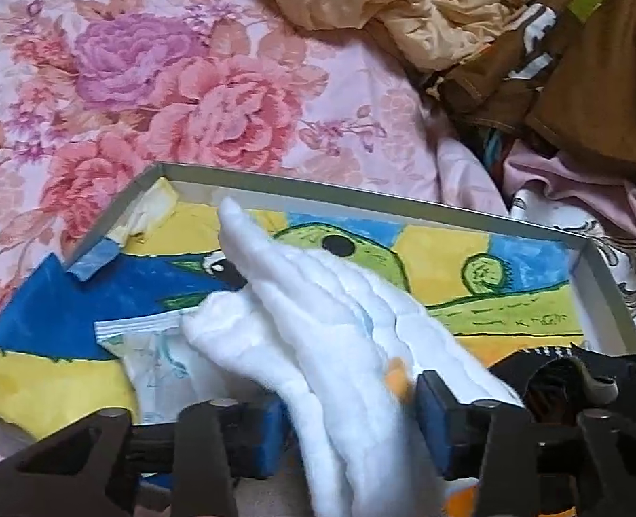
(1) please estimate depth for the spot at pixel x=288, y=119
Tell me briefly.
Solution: The distance between the lens and the spot at pixel x=288, y=119 is 460 mm.
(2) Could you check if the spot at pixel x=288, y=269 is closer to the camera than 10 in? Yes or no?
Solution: Yes.
